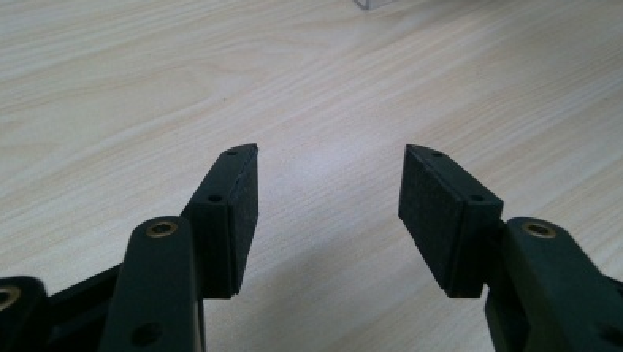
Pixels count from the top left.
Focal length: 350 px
9 cm — is the spot at pixel 156,8 closer than that to the camera? Answer: No
5 cm — is the spot at pixel 49,249 closer than that to the camera? Answer: No
40 cm — is the spot at pixel 416,86 closer than that to the camera? Answer: Yes
